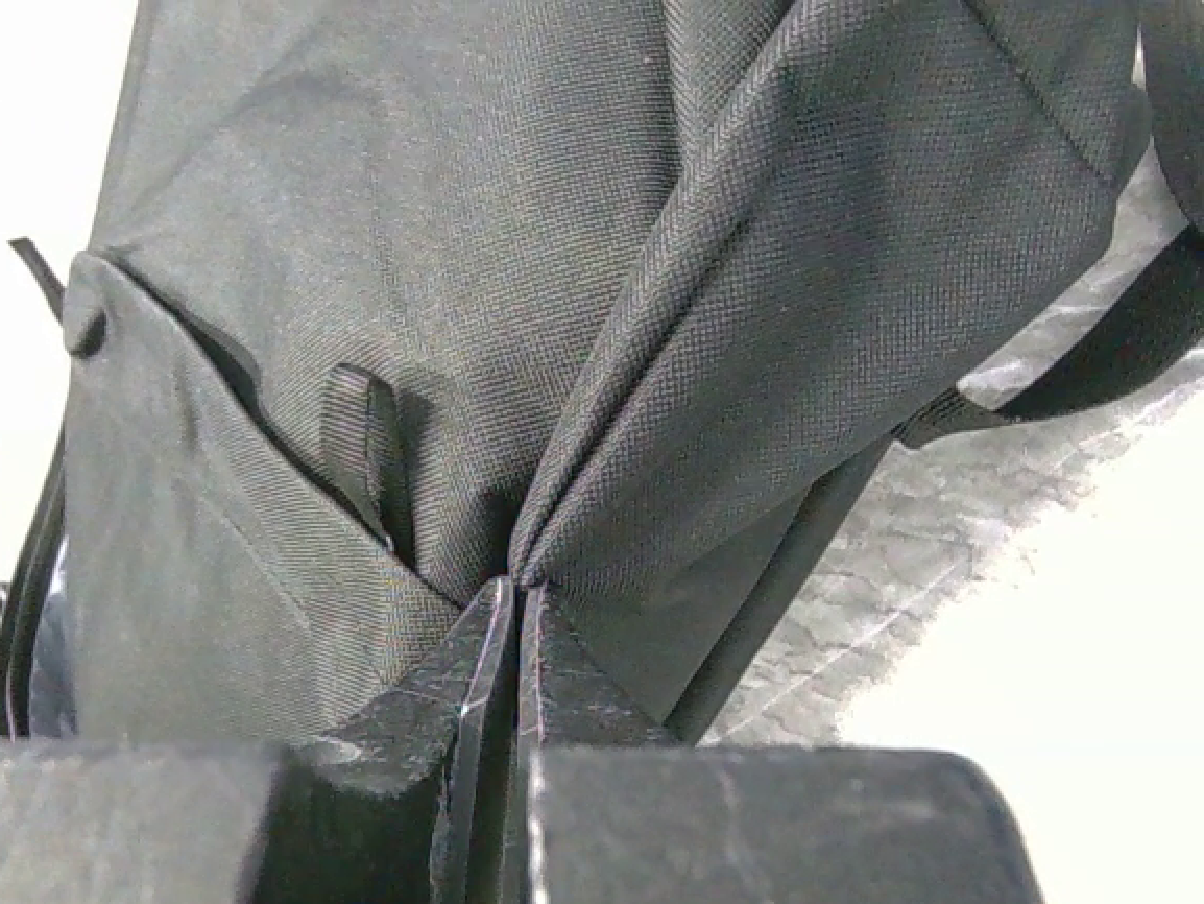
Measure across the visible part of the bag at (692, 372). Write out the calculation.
Real span: about 32.7 cm
Opposite edges: (74, 372), (1159, 372)
Apparent span = 1159 - 74 = 1085 px
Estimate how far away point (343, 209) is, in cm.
18.1
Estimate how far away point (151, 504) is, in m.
0.24
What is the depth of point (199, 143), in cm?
23.5
